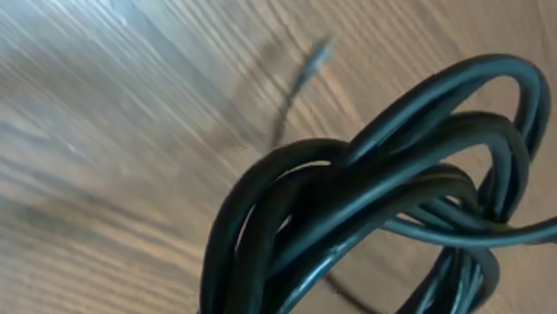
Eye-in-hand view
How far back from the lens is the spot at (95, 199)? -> 0.304 m or so.
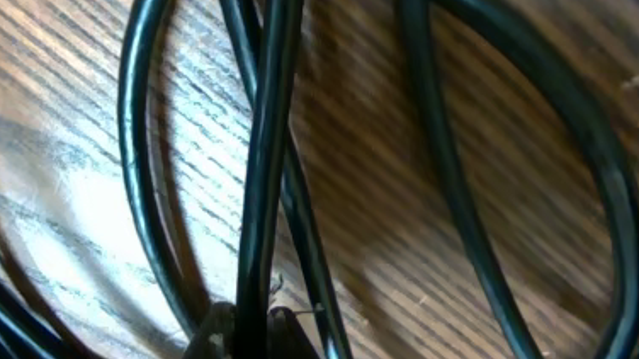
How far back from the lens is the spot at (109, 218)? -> 0.106 m or so.
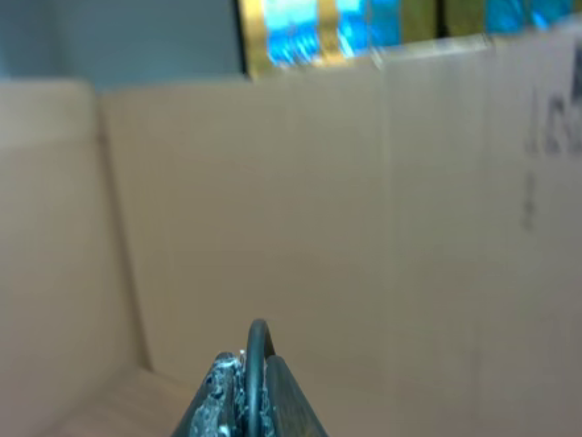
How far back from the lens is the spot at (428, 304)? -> 0.690 m or so.
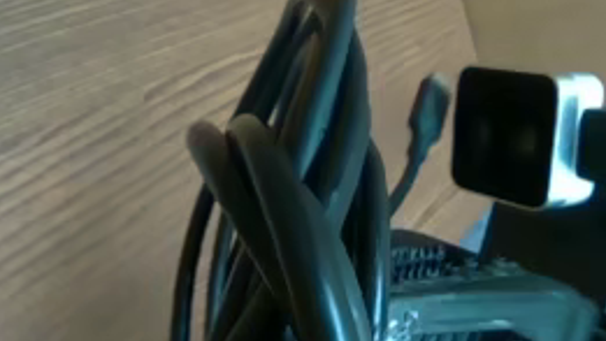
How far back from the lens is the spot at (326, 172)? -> 0.092 m or so.
